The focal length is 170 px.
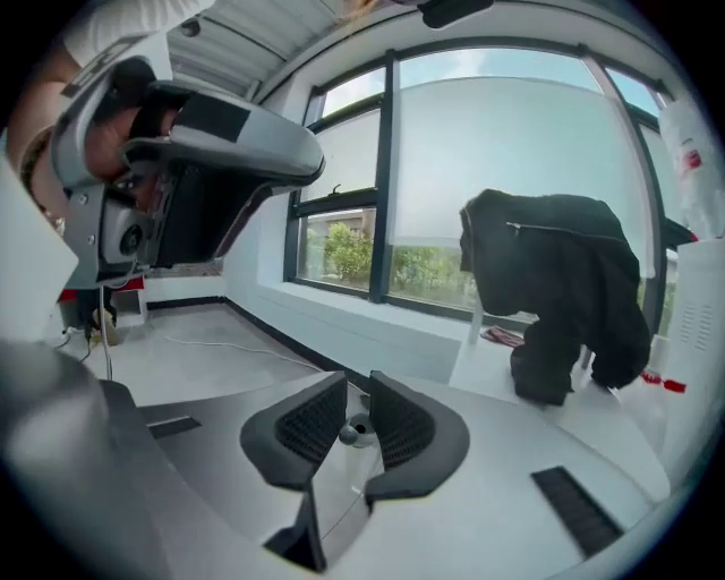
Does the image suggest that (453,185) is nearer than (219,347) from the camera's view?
Yes

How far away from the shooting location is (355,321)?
0.79 metres

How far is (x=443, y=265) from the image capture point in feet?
2.97

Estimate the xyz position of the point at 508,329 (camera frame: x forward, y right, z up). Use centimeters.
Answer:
(70.1, 75.9, -22.6)

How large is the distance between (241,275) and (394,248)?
4.829ft

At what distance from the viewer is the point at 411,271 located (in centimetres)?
100.4

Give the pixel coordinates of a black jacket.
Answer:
(561,289)

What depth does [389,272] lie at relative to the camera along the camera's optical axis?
41.17 inches

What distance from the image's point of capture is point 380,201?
0.96m

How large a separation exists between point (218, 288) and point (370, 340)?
2184mm

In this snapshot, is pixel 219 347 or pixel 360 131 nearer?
pixel 219 347

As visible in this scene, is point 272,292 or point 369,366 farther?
point 272,292

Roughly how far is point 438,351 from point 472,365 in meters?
0.20

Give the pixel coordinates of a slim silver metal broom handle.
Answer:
(356, 429)

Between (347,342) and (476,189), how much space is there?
3.502ft

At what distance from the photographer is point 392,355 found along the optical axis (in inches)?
27.37

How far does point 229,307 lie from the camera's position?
1723 millimetres

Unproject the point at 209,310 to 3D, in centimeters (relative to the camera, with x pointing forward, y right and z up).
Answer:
(152.8, -169.9, -29.0)

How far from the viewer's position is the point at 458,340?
1.795 feet
